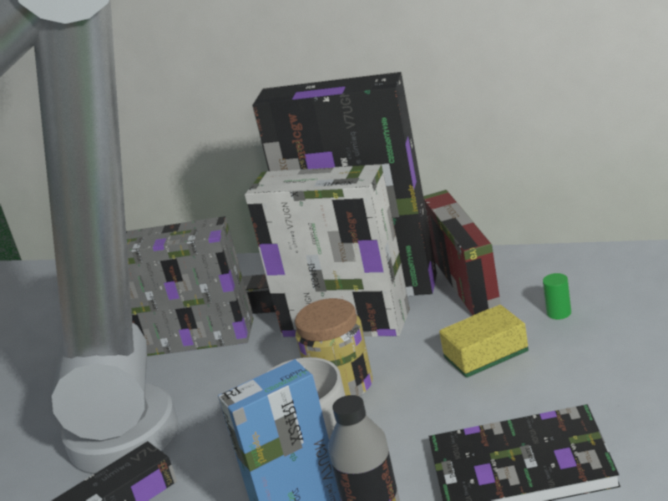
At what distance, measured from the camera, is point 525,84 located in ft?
5.203

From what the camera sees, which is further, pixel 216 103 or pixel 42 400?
pixel 216 103

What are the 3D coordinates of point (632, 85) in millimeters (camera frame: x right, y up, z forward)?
(412, 227, 1543)

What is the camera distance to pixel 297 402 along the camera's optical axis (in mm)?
1058

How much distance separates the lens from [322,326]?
1.251 m

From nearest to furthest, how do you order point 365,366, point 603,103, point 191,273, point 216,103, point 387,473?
point 387,473 → point 365,366 → point 191,273 → point 603,103 → point 216,103

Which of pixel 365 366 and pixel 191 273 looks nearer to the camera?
pixel 365 366

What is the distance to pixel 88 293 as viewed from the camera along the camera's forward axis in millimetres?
1185

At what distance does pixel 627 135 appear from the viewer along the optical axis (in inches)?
62.31

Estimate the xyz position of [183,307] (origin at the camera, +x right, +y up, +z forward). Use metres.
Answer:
(-0.192, -0.073, 1.429)

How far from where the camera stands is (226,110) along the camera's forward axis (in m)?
1.744

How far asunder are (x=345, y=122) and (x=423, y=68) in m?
0.298

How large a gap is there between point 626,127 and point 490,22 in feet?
0.795

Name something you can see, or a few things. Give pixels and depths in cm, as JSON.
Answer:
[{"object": "box", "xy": [330, 244], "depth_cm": 135.1}]

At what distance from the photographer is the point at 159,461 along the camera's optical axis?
1206mm

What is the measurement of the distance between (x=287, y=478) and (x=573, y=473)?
279 millimetres

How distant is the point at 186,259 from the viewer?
1.394 meters

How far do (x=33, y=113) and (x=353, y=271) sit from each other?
2.479ft
